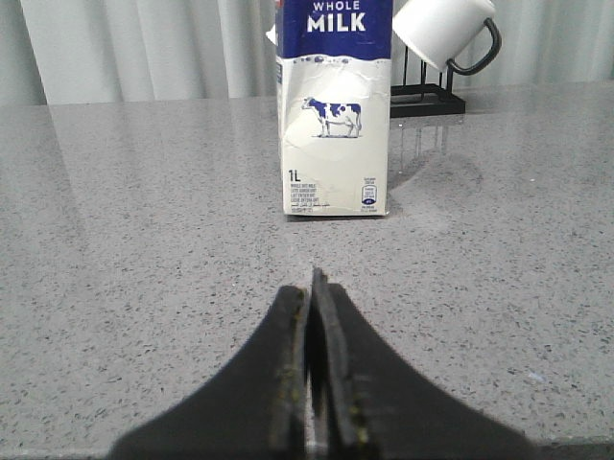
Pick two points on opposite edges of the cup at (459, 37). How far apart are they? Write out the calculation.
True size ≈ 11.0 cm
Edges: (399, 37), (500, 37)
Size in the image = 500 − 399 = 101 px
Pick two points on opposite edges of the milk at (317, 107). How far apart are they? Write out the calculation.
True size ≈ 7.2 cm
Edges: (278, 107), (389, 107)
Size in the image = 389 − 278 = 111 px
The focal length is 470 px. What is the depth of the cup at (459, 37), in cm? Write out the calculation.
Distance = focal length × true size ÷ size in the image = 470 × 11.0 ÷ 101 = 51.2 cm
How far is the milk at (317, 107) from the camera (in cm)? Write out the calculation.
Distance = focal length × true size ÷ size in the image = 470 × 7.2 ÷ 111 = 30.5 cm
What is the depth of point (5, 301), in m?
0.270
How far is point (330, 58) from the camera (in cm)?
29.5
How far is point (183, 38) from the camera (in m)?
0.723
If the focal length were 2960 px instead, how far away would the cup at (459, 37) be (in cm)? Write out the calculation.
Distance = focal length × true size ÷ size in the image = 2960 × 11.0 ÷ 101 = 322.4 cm
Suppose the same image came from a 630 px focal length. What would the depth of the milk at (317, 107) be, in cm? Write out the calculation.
Distance = focal length × true size ÷ size in the image = 630 × 7.2 ÷ 111 = 40.9 cm
